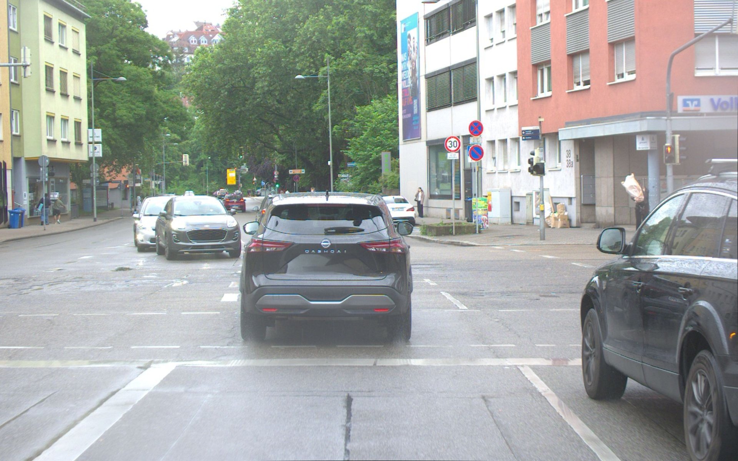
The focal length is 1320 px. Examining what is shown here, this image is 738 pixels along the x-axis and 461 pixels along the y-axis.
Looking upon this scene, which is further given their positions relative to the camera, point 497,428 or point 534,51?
point 534,51

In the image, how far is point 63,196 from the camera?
254ft

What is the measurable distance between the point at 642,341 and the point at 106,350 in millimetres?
6739

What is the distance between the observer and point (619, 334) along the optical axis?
9.51 m

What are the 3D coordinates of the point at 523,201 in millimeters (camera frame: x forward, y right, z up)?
(55405, 6616, 1002)

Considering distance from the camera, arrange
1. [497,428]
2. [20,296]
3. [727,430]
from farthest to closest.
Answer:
[20,296]
[497,428]
[727,430]

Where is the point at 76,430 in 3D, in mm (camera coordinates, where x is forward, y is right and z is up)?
(8716, -1919, -1346)

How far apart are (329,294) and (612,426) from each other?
4.32 m

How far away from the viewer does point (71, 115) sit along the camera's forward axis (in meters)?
78.2

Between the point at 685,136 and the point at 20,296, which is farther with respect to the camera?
the point at 685,136

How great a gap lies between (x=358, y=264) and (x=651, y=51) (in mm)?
30311

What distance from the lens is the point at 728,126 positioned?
4025cm

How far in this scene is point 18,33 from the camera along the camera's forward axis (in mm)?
70339

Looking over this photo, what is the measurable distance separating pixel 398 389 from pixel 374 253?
2385 millimetres

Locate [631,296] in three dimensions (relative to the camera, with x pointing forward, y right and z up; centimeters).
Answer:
(908, 183, -48)

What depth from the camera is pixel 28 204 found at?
241 feet

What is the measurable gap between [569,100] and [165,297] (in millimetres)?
30649

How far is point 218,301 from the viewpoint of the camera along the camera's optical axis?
19507 mm

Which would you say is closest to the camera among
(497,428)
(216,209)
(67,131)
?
(497,428)

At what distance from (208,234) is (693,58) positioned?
18.0 metres

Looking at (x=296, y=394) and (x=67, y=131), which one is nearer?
(x=296, y=394)

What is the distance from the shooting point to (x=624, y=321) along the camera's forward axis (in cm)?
949

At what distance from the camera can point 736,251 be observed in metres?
7.40
